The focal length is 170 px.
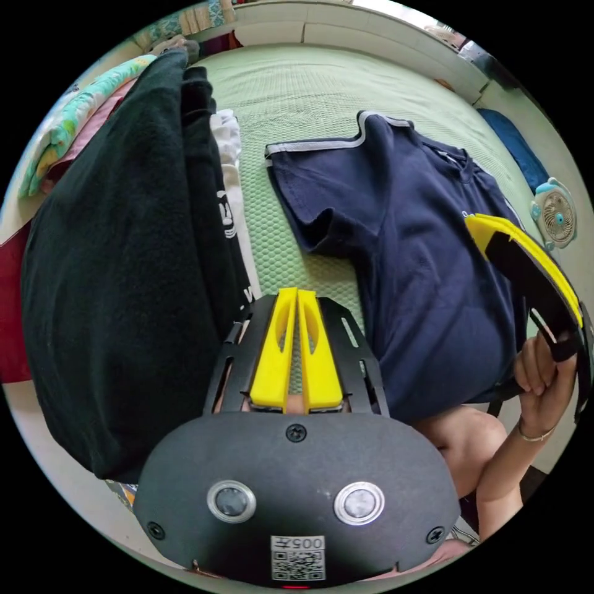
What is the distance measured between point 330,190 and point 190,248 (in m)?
0.210

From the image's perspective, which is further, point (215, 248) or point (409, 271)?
point (409, 271)

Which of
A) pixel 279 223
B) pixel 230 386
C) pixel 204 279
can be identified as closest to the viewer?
pixel 230 386

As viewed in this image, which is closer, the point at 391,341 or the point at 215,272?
the point at 215,272

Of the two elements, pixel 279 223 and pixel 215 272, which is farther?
pixel 279 223

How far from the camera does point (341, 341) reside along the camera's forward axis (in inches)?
3.43

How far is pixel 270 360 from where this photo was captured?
0.076m

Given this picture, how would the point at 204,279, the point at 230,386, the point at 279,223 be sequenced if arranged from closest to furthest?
the point at 230,386, the point at 204,279, the point at 279,223

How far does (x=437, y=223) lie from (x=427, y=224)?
0.030 meters

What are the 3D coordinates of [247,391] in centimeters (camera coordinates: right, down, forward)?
(-2.2, 3.7, 6.4)

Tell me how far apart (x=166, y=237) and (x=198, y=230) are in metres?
0.026

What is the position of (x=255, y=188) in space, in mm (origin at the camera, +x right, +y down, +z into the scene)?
(-66, -164, 216)

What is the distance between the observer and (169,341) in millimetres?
77

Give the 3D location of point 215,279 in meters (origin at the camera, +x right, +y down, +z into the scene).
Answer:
(-0.058, -0.014, 0.109)

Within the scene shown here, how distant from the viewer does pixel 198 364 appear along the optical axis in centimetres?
9.0

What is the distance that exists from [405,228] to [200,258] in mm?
273

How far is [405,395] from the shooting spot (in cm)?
23.2

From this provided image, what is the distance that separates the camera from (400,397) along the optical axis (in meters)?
0.232

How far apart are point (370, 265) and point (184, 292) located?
20.8cm

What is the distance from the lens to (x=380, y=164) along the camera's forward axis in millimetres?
217

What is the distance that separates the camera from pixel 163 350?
0.247 ft

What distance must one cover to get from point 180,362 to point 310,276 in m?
0.175

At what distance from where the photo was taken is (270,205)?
0.708ft
